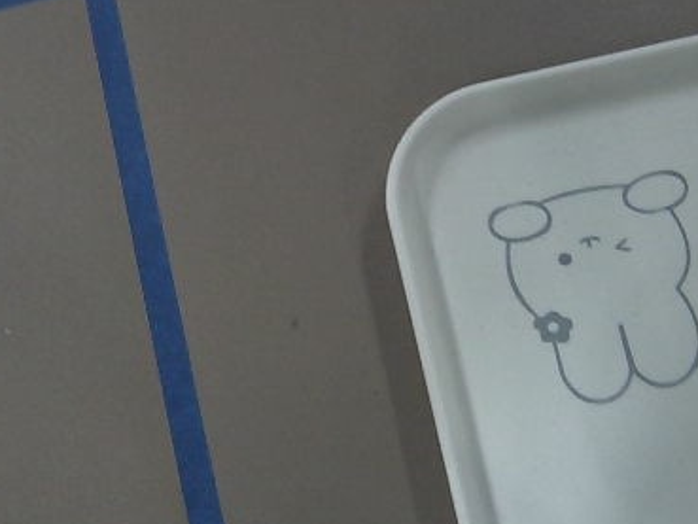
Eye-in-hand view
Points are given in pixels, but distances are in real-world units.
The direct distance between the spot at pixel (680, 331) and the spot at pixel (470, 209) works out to 70 millimeters.
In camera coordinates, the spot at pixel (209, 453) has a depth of 258 millimeters.
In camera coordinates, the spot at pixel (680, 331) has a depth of 255 millimeters.
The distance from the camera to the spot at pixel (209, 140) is 276 millimeters.
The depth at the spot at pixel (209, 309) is 266 millimeters.
